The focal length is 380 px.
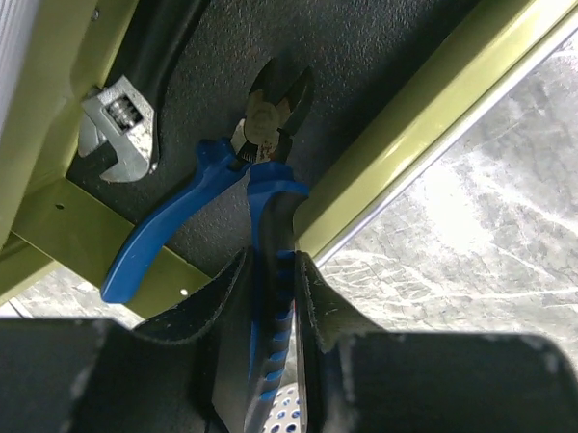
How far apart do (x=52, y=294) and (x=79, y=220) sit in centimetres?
15.0

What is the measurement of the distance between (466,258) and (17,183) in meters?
0.231

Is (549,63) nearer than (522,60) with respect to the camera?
No

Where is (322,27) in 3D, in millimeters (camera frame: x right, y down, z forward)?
(15, -87, 171)

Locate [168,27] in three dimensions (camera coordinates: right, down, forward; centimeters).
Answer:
(-5.8, -9.1, 18.0)

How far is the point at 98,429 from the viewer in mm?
32

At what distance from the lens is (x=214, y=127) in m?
0.204

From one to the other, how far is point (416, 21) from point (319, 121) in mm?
62

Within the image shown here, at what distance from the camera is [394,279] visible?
0.236m

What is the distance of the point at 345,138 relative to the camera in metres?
0.195

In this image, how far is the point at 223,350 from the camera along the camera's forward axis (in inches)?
2.79

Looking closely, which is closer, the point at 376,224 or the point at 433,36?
the point at 433,36

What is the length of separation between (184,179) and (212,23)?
8.5 cm

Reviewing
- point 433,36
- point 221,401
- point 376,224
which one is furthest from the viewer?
point 376,224

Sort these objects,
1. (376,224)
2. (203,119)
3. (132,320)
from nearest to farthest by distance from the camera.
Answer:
(203,119), (376,224), (132,320)

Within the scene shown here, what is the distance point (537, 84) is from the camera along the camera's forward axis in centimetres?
17.2

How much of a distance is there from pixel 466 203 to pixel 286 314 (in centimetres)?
12.6

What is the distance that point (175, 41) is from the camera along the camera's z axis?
185mm

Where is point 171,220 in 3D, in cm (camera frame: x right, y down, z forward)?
(-5.9, 0.2, 18.9)

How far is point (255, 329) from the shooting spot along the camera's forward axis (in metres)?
0.133

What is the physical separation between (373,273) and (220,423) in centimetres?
17.8

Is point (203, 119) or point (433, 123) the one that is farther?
point (203, 119)

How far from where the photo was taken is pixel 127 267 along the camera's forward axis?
0.197 meters
